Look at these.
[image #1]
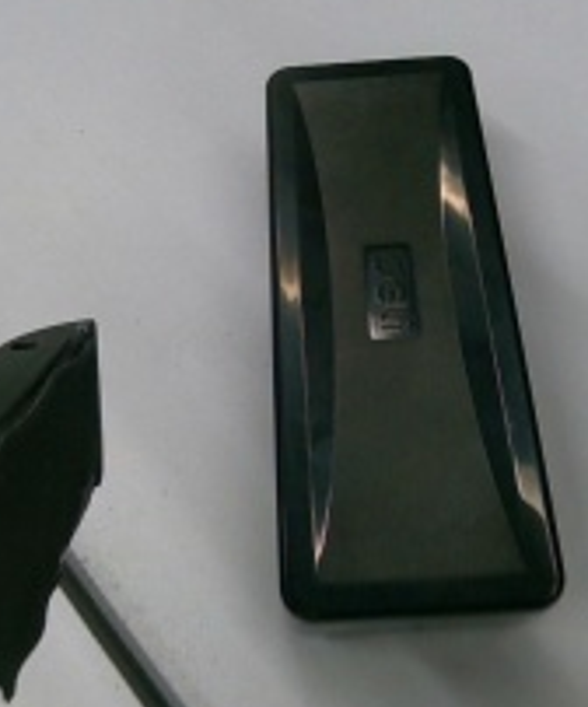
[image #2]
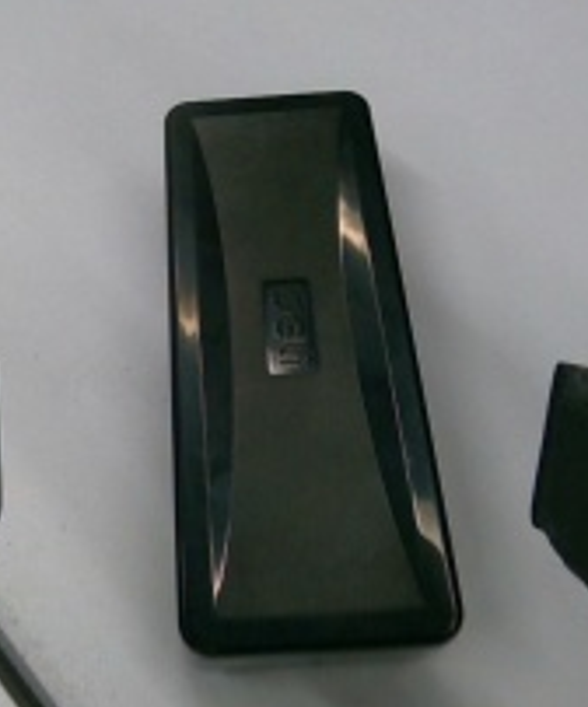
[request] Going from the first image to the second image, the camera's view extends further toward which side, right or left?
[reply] right
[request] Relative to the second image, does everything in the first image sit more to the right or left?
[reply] right
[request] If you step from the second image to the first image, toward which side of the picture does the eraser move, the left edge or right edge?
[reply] right edge
